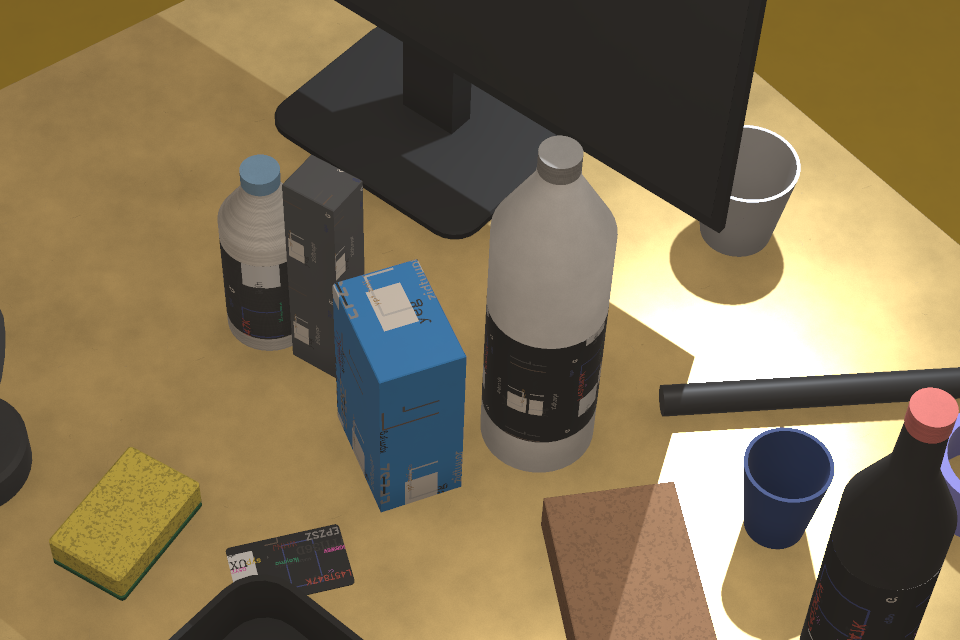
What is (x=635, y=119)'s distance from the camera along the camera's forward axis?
161.6 cm

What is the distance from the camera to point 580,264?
1427 mm

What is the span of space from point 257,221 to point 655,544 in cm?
37.8

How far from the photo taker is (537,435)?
1571 mm

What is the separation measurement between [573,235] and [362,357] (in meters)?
0.180

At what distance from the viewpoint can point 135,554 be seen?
59.78 inches

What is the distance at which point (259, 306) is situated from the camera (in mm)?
1630

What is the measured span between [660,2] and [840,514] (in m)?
0.395

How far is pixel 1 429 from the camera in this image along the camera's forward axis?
1.577 metres

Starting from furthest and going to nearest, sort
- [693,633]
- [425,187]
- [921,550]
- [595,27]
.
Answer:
[425,187], [595,27], [693,633], [921,550]

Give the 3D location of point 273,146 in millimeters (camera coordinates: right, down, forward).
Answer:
(-177, -149, 1811)

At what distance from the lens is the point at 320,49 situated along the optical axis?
1886 mm

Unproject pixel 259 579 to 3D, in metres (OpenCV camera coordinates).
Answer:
(-0.155, 0.182, 1.481)

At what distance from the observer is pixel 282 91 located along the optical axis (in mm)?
1852

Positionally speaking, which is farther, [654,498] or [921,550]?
[654,498]

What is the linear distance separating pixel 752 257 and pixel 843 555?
41.9 centimetres

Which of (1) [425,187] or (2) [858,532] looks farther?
(1) [425,187]
